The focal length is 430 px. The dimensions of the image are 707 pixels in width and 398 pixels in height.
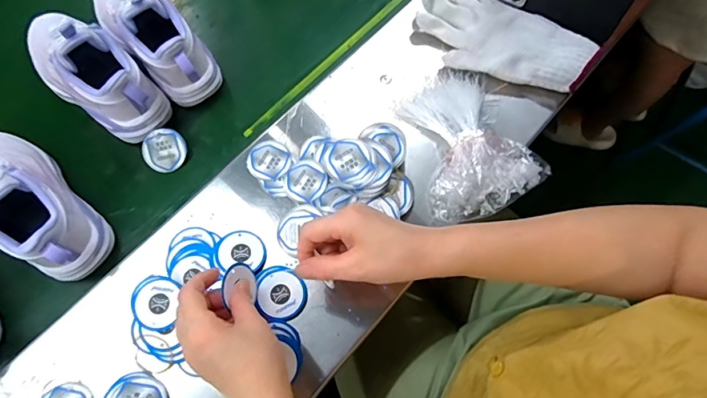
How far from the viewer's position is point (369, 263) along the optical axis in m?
0.341

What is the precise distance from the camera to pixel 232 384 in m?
0.324

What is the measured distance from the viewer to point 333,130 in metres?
0.498

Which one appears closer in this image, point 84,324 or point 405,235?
point 405,235

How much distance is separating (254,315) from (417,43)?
15.78 inches

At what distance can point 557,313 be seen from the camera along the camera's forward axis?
19.03 inches

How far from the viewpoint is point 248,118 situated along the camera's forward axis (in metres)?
0.536

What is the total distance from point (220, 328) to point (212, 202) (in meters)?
0.172

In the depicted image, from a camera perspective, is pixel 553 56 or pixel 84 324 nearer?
pixel 84 324

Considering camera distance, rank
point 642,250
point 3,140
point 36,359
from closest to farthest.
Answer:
point 642,250 < point 36,359 < point 3,140

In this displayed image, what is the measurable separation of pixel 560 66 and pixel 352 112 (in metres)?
0.247

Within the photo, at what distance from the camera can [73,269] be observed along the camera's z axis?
43.8cm

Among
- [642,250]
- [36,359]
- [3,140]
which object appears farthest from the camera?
[3,140]

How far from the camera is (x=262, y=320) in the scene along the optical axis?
0.357 metres

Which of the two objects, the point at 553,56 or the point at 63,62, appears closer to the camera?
the point at 63,62

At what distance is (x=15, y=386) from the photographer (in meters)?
0.404

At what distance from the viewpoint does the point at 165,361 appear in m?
0.407

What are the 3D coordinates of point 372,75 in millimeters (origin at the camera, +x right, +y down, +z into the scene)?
(23, -151, 526)

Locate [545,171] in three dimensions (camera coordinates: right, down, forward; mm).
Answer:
(206, -29, 460)

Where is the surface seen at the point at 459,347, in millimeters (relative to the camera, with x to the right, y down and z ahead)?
(130, 182, 526)

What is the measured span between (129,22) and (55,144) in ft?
0.590

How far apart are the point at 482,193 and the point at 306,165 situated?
193 millimetres

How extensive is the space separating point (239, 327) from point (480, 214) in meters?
0.265
